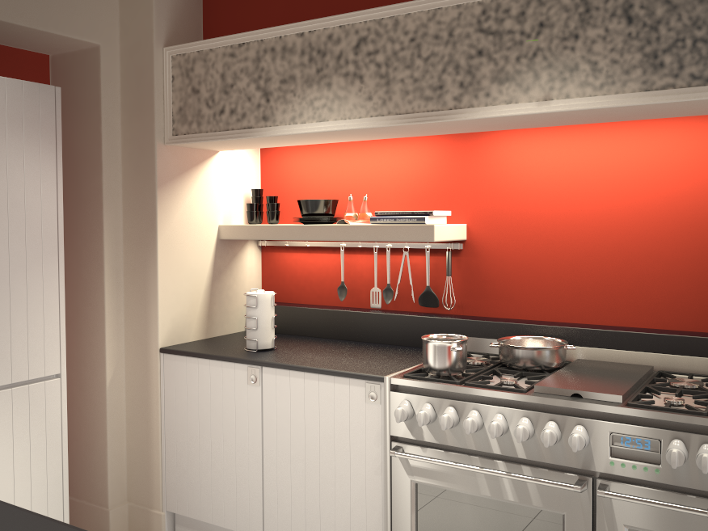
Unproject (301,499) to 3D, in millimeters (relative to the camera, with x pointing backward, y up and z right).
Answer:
(-3316, -1067, -242)

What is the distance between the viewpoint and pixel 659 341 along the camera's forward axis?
10.1 ft

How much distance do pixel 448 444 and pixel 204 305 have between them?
1741 mm

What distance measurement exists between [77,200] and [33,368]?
1095 mm

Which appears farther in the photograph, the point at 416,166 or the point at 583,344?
the point at 416,166

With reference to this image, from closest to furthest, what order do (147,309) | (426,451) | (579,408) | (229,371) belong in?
(579,408)
(426,451)
(229,371)
(147,309)

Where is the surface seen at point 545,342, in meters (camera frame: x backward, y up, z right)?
(-3.31, -0.35, 0.89)

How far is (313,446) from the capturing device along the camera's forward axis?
326cm

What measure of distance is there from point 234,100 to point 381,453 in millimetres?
1800

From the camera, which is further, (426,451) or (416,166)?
(416,166)

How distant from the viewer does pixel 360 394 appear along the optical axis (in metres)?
3.11

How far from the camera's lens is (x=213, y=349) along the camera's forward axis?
3.69m

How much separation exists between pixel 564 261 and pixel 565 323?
0.30 meters

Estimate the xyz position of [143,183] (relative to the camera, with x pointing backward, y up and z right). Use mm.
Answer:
(-3761, 428, -1103)

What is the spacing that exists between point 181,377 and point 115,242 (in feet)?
2.65

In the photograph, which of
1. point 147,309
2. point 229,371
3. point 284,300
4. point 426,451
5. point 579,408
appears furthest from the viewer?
point 284,300

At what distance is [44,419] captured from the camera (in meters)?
3.18

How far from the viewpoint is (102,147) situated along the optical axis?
3748 mm

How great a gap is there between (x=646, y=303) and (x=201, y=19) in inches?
108

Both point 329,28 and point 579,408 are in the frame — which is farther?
point 329,28

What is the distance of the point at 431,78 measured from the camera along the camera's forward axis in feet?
9.55

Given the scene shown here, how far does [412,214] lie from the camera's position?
3.51 m

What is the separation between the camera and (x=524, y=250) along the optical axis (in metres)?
3.52
